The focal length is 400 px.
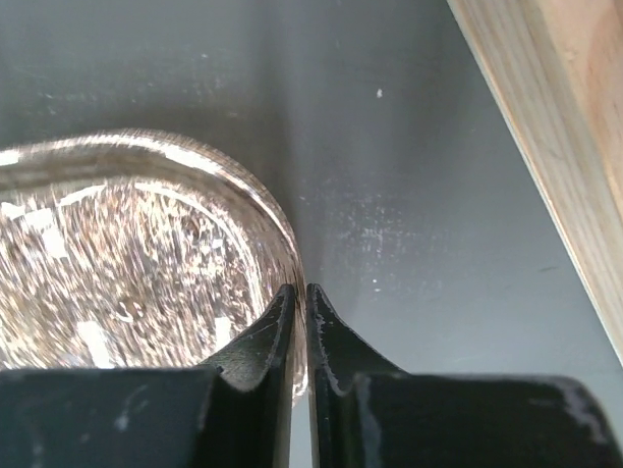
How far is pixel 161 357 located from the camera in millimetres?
184

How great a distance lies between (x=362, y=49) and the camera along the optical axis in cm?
14.8

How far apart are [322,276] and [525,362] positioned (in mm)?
125

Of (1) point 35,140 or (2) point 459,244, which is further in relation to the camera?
(2) point 459,244

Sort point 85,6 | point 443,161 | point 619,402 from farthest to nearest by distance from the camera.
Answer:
1. point 619,402
2. point 443,161
3. point 85,6

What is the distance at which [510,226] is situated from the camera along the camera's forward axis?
0.180 metres

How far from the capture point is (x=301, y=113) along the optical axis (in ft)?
0.512

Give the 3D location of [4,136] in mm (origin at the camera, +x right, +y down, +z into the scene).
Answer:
(-119, -38, 153)

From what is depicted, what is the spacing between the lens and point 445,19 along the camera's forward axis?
0.145 metres

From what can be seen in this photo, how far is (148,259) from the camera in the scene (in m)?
0.166

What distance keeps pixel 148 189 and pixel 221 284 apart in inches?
1.94

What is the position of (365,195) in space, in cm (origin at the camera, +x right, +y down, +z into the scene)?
(2.3, -1.7, 17.1)

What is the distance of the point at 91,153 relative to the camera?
0.148m

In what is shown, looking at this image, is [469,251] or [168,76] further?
[469,251]

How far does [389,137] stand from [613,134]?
0.074 m

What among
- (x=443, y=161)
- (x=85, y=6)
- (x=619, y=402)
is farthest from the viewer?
(x=619, y=402)

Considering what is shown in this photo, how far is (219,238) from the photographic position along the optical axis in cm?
16.3

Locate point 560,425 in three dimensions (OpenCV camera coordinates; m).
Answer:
(0.020, 0.015, 0.031)

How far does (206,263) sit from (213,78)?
73mm

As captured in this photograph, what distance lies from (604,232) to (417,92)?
8.5 centimetres

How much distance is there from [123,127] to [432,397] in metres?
0.158

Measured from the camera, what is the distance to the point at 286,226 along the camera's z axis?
170 millimetres
